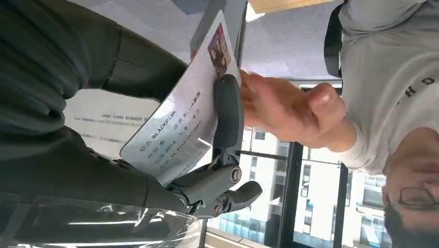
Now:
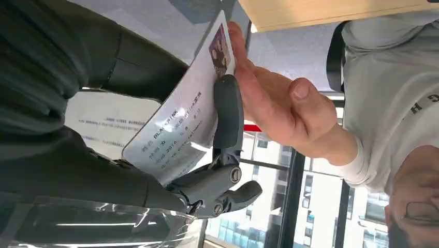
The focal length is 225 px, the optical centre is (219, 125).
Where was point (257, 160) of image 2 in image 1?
[255, 151]
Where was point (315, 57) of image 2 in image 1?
[311, 46]
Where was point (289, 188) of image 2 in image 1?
[288, 179]
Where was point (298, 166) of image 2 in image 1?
[296, 156]
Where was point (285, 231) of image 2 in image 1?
[285, 221]
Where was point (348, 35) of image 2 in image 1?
[345, 17]
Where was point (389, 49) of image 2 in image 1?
[387, 30]
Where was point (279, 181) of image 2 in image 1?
[277, 171]
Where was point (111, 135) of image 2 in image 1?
[108, 131]
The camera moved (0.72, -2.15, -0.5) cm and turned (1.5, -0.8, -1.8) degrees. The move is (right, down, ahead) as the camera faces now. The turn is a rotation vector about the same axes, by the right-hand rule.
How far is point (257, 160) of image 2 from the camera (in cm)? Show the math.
Same point in image 1: (255, 151)
Lens distortion: small
Corrected for the turn = (255, 151) rotated by (-1.5, 0.8, 1.8) degrees = (257, 158)
Shift in y = 158 - 160 = -2 px, too small to triangulate
Estimated depth ≈ 378.4 cm
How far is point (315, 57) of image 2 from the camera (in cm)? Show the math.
Same point in image 1: (311, 46)
Lens distortion: small
Corrected for the turn = (311, 46) rotated by (-1.5, 0.8, 1.8) degrees = (316, 55)
Shift in y = 55 - 57 = -2 px, too small to triangulate
Estimated depth ≈ 219.1 cm
